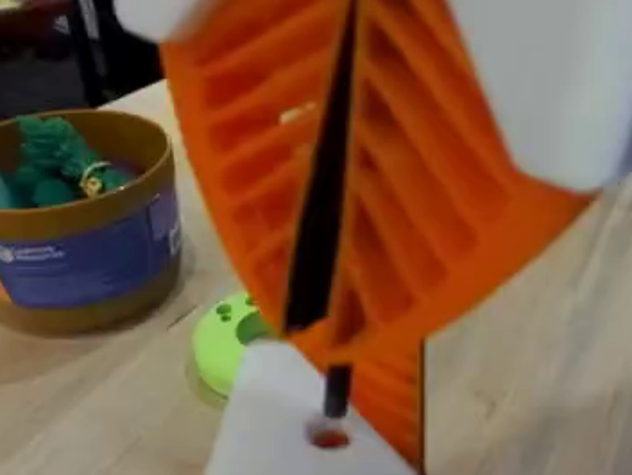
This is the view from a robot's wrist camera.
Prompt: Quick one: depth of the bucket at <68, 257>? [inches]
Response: 15.7 in

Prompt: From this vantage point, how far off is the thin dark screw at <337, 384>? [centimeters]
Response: 10.9 cm

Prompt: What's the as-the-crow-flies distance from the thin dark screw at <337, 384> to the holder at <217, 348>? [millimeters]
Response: 291 mm

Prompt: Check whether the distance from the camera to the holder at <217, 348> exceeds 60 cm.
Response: Nope

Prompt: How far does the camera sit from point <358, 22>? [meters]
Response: 0.110 m

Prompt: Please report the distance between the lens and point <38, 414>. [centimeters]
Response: 38.5 cm

